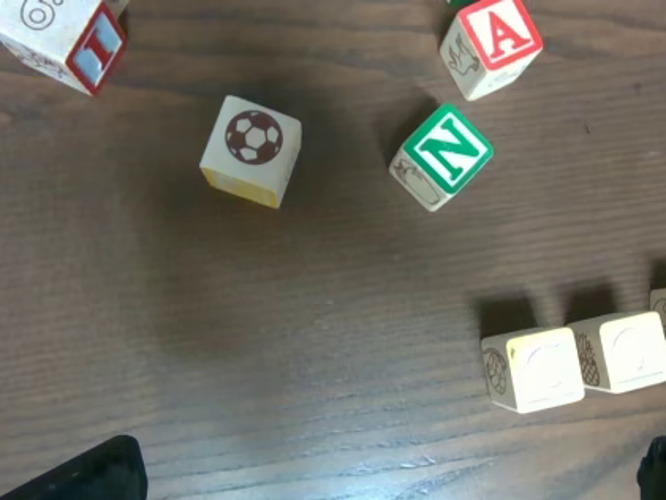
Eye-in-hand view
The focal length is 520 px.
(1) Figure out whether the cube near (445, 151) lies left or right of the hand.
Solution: Right!
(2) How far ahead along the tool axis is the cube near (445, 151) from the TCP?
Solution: 13.9 cm forward.
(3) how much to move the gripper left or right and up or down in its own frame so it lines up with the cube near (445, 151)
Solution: 2.3 cm right / 3.0 cm up.
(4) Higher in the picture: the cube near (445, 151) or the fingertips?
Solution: The cube near (445, 151).
